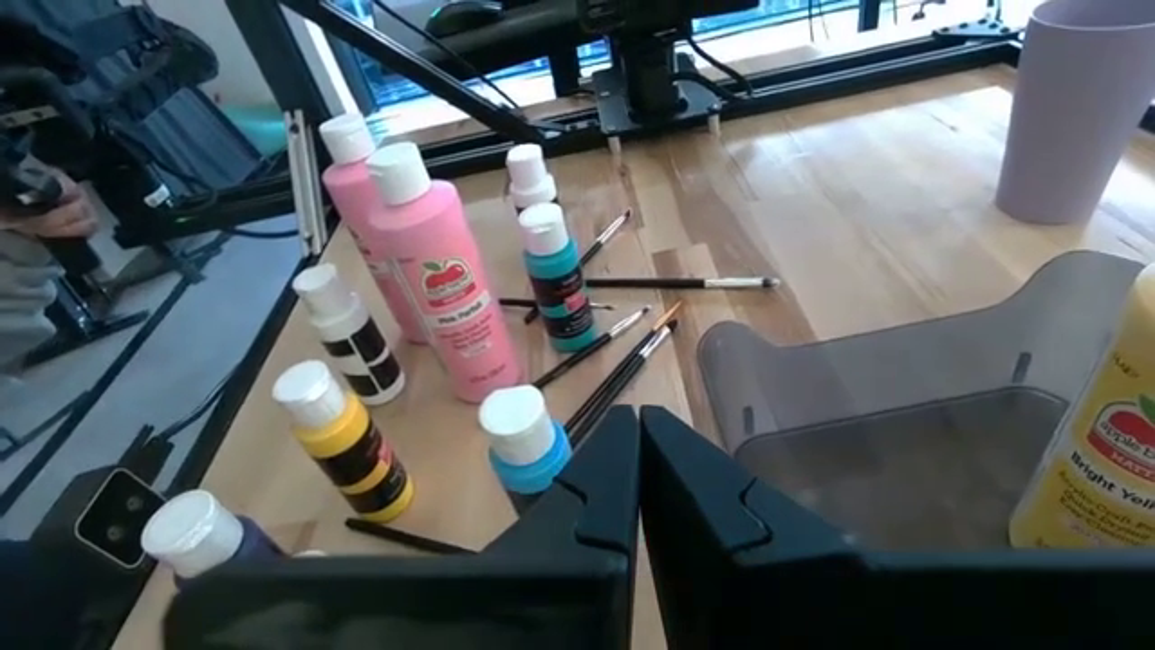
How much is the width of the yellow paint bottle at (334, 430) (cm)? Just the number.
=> 3.1
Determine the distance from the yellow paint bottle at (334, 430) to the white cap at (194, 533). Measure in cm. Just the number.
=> 7.3
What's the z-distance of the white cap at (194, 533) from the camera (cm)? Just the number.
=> 21.9
